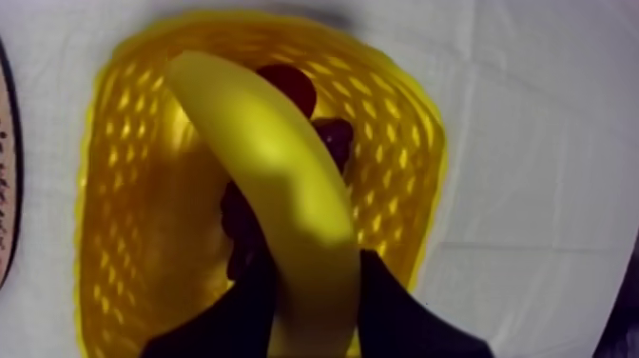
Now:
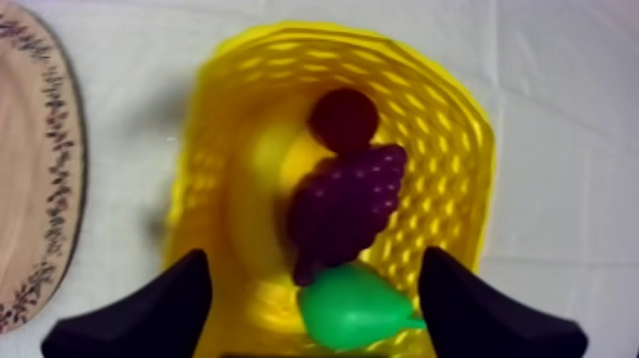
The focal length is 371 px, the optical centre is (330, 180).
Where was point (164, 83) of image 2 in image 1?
[93, 63]
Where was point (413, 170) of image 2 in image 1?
[358, 155]
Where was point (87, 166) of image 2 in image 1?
[21, 156]
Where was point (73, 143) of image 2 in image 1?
[6, 133]
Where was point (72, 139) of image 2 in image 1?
[4, 129]
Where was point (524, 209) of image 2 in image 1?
[487, 195]
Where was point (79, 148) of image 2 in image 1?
[11, 138]
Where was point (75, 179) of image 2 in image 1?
[10, 172]
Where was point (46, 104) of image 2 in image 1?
out of view
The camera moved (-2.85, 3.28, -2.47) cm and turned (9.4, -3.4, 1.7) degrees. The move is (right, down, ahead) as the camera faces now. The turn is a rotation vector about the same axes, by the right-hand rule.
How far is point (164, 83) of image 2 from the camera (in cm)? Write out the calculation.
In image 1: (93, 63)
Lens distortion: too large to triangulate
Depth: about 25.4 cm
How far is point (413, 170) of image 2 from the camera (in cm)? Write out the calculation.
In image 1: (358, 155)
Lens distortion: small
Without the rotation = (358, 155) rotated by (-9.4, 3.4, -1.7) degrees = (381, 215)
Parallax in y = 215 - 170 = 45 px
Pixels from centre = 215 - 180 = 35 px
Depth = (focal length * move down - pixels from centre * move ahead) / parallax = (371 * 3.28 - 35 * (-2.47)) / 45 = (1216.88 - (-86.45)) / 45 = 1303.33 / 45 = 29.0 cm
